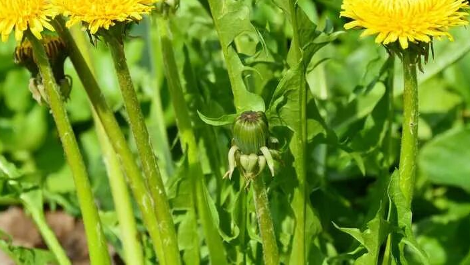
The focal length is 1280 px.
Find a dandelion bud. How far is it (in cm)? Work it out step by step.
Location: (251, 147)
Edge pixels: (248, 184), (254, 111)
Size in pixels = √((254 - 248)² + (184 - 111)²) = 73 px
Real size ≈ 2.2 cm
Distance = focal length · real size / size in pixels = 1280 · 2.2 / 73 = 38.6 cm
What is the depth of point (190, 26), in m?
0.539
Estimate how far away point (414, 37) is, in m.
0.376
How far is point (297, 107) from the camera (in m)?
0.431
